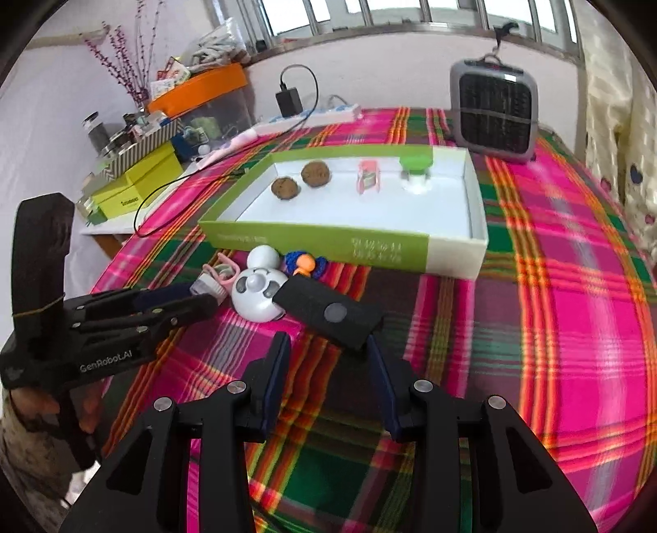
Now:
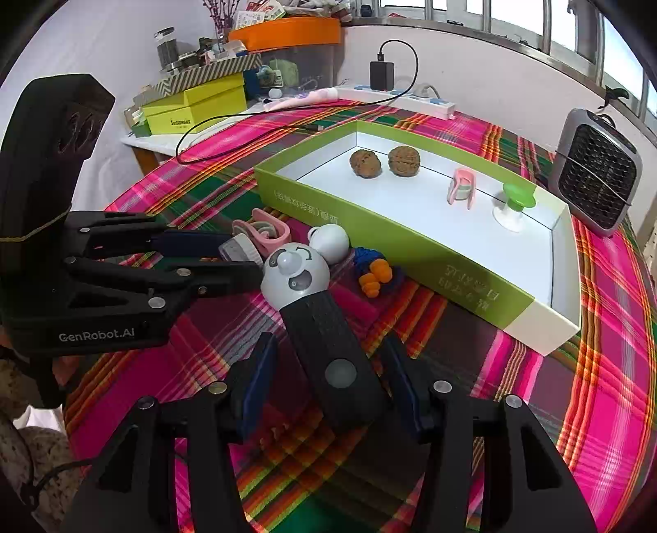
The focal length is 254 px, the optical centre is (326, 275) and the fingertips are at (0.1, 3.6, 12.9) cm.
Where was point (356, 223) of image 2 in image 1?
[287, 236]
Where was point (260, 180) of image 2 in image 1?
[205, 230]
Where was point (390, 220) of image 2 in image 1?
[311, 224]
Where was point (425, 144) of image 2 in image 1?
[332, 153]
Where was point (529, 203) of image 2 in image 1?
[427, 165]
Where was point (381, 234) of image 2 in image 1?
[307, 237]
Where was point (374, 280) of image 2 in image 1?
[304, 272]
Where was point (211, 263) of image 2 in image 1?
[179, 300]
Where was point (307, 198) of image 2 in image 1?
[247, 231]
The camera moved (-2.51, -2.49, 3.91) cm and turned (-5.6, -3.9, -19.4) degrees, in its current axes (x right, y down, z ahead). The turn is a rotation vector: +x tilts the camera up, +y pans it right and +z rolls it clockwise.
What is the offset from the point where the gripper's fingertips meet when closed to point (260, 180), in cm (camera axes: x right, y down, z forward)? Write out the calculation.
Same point in image 1: (205, 230)
Lens distortion: too large to triangulate
Depth ≈ 17.9 cm
Right of the camera ≈ -5.1 cm
Down from the camera ≈ -7.3 cm
From the fingertips = (right, down, depth) − fingertips = (-5.1, -7.3, 17.9) − (0.1, 3.6, 12.9) = (-5.2, -10.9, 5.0) cm
Between the fingers? no
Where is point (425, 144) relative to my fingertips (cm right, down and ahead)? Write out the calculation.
Same point in image 1: (332, 153)
Lens distortion: too large to triangulate
Depth ≈ 21.1 cm
Right of the camera ≈ 9.6 cm
Down from the camera ≈ -12.8 cm
From the fingertips = (right, down, depth) − fingertips = (9.6, -12.8, 21.1) − (0.1, 3.6, 12.9) = (9.5, -16.4, 8.2) cm
Between the fingers? no
